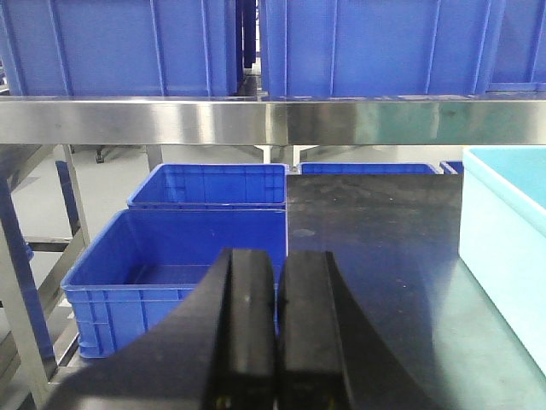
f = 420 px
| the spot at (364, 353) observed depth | 3.1 inches |
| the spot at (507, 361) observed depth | 11.6 inches |
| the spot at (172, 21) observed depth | 22.4 inches |
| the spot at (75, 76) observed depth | 23.6 inches |
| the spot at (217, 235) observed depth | 44.4 inches |
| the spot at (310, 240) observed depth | 17.2 inches |
